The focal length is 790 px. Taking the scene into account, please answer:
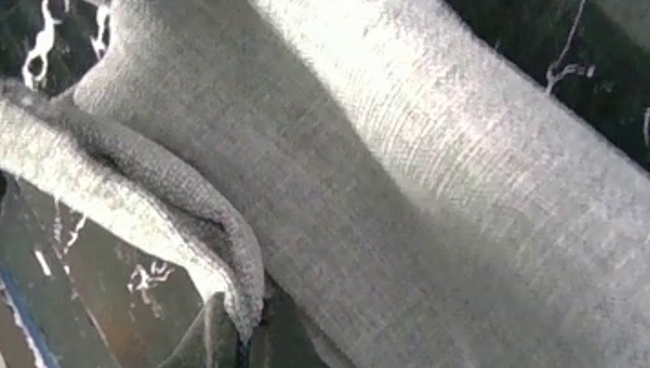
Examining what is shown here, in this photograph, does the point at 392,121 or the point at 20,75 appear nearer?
the point at 392,121

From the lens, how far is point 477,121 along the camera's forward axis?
0.121 metres

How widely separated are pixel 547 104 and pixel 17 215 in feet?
0.928

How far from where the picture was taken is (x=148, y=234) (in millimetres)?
130

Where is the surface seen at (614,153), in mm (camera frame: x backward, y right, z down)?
(-119, 43, -4)

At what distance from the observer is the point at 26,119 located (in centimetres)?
13.7

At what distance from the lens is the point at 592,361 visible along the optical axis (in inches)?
4.60

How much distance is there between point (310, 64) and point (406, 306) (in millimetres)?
45

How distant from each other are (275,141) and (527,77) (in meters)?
0.046

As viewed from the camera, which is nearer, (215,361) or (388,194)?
(215,361)

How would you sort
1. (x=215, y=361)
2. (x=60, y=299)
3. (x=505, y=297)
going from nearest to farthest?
(x=215, y=361) < (x=505, y=297) < (x=60, y=299)

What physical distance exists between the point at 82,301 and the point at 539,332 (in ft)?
0.750

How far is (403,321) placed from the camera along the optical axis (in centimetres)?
13.7

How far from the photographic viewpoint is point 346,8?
130 mm

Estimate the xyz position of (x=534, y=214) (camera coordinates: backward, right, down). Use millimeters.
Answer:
(-117, 31, 4)

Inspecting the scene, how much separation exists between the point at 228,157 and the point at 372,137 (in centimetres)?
3.0

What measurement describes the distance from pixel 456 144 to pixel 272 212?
0.039 meters

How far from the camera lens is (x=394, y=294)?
0.138 m

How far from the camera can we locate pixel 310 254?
0.467 ft

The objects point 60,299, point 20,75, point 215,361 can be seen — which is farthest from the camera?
point 60,299

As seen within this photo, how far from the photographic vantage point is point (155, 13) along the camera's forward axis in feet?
0.499

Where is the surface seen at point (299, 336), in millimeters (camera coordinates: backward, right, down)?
(-115, -4, 22)

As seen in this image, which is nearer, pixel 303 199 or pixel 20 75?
pixel 303 199
